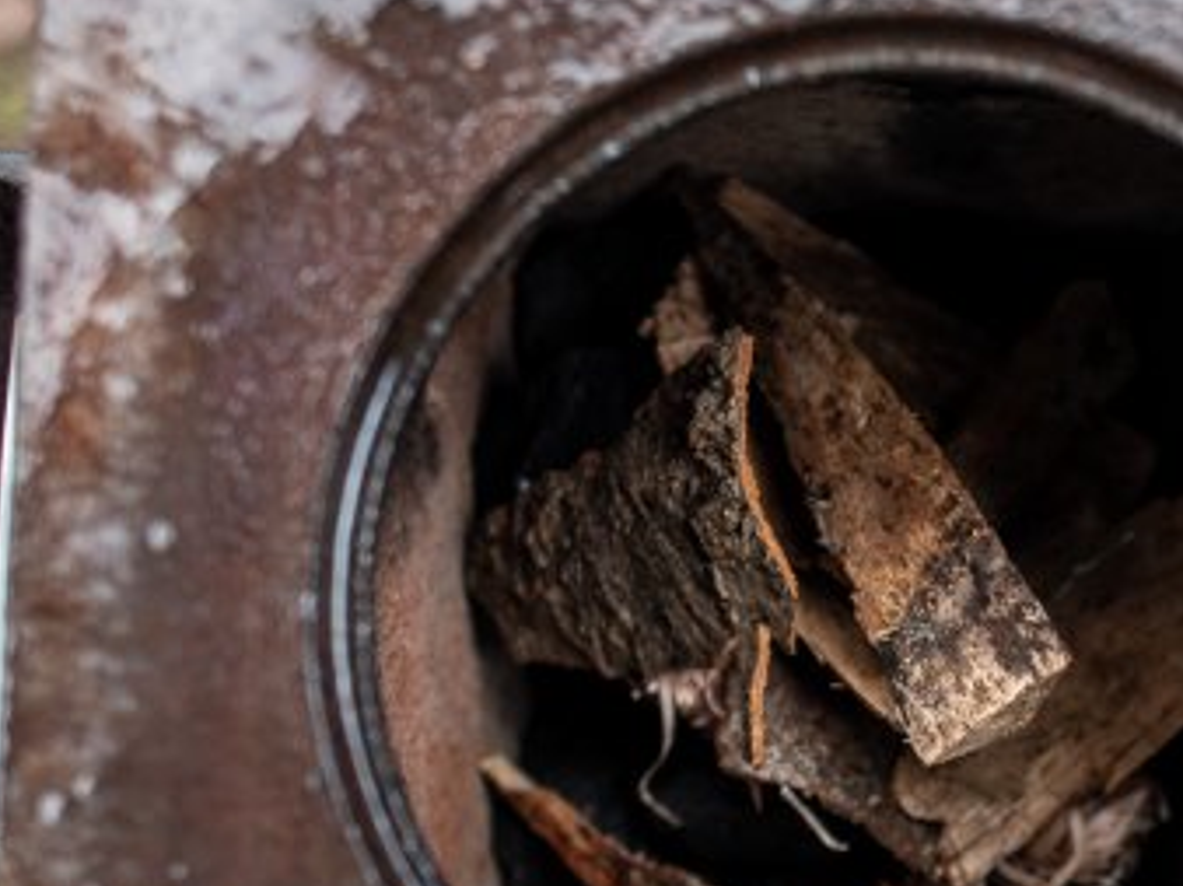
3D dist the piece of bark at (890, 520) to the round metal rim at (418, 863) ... 114 millimeters
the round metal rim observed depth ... 469 millimeters
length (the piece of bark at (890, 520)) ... 113 millimeters
